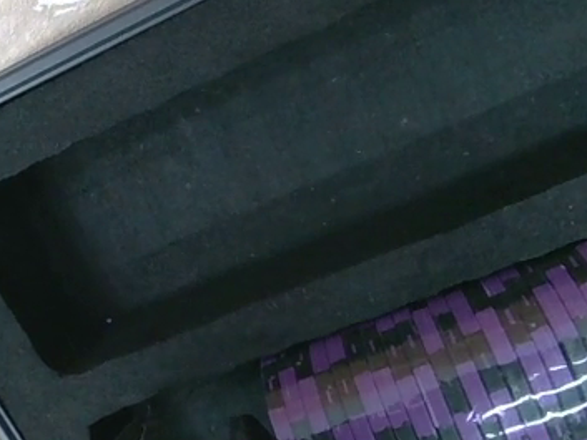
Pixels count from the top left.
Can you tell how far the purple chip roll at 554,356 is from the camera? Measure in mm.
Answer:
Approximately 121 mm.
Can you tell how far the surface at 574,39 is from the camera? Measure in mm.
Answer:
Approximately 142 mm.
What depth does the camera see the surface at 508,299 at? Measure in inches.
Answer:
Approximately 5.0 in.
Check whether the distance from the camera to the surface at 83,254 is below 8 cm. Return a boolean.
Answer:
False
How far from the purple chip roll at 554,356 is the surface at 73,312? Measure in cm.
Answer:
Approximately 9.4 cm.
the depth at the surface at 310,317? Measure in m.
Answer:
Approximately 0.134 m.
